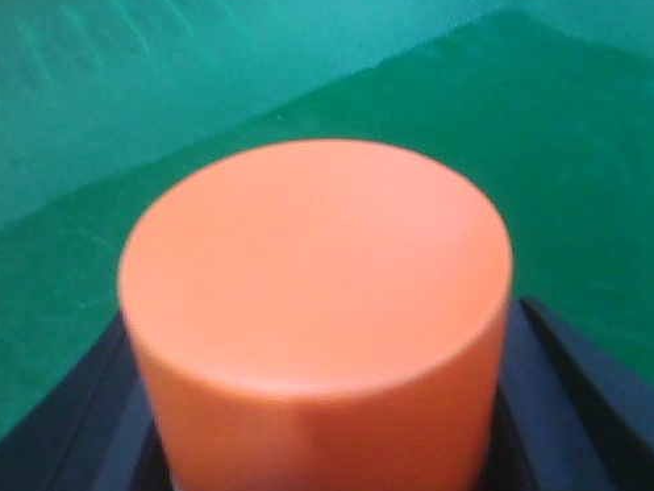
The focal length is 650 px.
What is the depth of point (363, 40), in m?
0.38
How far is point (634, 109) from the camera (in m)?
0.32
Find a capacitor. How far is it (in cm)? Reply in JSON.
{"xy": [315, 300], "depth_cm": 7.2}
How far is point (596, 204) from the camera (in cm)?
27.5
